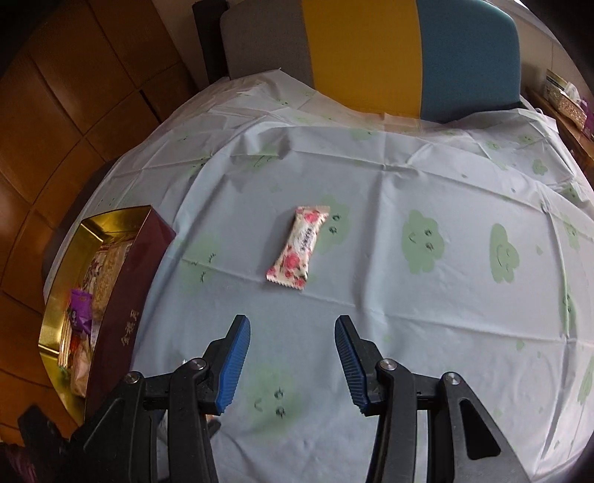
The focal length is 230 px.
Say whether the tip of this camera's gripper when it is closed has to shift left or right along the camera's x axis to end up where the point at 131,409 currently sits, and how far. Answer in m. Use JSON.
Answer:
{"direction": "left", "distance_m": 0.052}

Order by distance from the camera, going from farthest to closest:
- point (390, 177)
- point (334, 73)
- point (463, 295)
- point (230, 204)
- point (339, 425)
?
point (334, 73), point (230, 204), point (390, 177), point (463, 295), point (339, 425)

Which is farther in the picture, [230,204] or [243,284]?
[230,204]

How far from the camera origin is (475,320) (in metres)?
0.140

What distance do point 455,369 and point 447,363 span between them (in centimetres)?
1.0

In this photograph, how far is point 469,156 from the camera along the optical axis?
215 mm

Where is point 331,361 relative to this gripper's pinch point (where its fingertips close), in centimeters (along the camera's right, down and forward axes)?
(2.9, 3.9, 2.8)

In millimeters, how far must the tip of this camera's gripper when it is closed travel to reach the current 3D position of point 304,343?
48

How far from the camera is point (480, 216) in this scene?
7.02 inches

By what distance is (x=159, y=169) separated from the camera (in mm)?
365

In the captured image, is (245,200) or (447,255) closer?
(447,255)

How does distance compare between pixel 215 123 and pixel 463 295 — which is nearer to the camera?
pixel 463 295

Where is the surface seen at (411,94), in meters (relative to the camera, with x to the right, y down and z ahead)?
(0.387, -0.531, 0.513)

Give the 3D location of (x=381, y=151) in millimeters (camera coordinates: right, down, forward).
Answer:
(111, -135, 245)

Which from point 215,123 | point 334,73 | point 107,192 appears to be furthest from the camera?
point 334,73

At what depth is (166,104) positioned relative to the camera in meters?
0.913

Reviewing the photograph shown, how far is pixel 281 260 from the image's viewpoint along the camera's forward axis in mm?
194

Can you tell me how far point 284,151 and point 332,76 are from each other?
0.584 meters

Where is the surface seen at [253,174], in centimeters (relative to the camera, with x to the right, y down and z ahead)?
(-4.8, -10.5, 26.7)

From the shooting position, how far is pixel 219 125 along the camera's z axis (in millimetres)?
393

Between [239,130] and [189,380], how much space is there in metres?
0.390

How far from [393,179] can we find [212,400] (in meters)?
0.249

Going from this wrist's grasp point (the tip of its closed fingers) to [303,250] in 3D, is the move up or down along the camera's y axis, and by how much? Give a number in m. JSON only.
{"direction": "up", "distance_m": 0.044}

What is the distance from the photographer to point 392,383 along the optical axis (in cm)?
6.4

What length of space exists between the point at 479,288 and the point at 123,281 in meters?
0.334

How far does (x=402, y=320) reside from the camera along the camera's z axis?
0.159 meters

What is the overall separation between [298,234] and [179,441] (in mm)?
176
